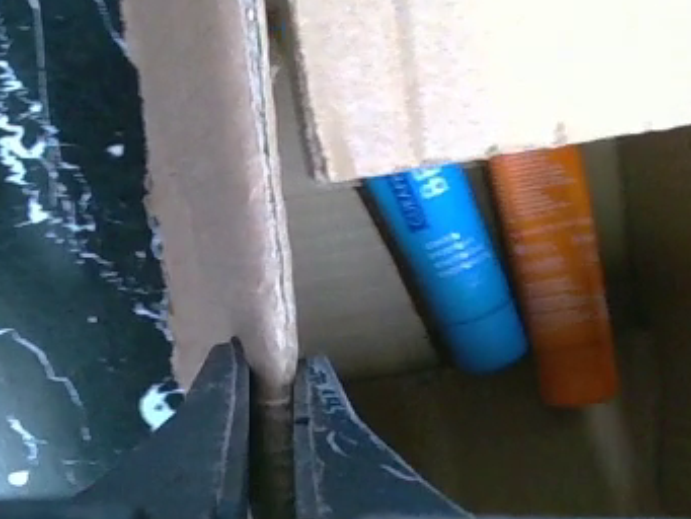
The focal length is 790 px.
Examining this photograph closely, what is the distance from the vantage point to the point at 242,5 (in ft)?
0.381

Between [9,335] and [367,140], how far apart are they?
203 millimetres

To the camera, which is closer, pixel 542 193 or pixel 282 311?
pixel 282 311

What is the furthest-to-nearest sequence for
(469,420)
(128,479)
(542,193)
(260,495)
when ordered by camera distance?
(469,420), (542,193), (260,495), (128,479)

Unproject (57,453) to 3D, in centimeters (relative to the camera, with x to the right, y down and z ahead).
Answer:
(-10.7, 7.2, 28.5)

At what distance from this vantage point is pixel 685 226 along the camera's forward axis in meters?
0.312

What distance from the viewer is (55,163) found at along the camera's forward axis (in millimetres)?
282

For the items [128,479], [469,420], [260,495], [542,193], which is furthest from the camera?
[469,420]

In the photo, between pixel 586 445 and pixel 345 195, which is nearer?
pixel 345 195

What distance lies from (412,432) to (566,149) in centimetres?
12.2

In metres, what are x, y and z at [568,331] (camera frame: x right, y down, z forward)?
(0.082, 0.027, 0.300)

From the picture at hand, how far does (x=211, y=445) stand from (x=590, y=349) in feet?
0.763

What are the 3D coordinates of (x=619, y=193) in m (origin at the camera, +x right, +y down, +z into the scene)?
(0.111, -0.027, 0.332)

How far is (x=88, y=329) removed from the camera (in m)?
0.287

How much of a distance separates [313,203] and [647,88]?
171 millimetres

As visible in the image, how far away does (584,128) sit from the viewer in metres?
0.133

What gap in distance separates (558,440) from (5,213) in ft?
0.745

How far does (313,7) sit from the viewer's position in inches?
4.72

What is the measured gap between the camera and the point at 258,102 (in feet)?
0.388

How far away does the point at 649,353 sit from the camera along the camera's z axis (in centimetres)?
32.9

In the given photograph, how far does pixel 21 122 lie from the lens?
0.277 m

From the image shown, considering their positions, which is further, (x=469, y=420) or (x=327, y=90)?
(x=469, y=420)

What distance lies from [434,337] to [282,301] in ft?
0.646
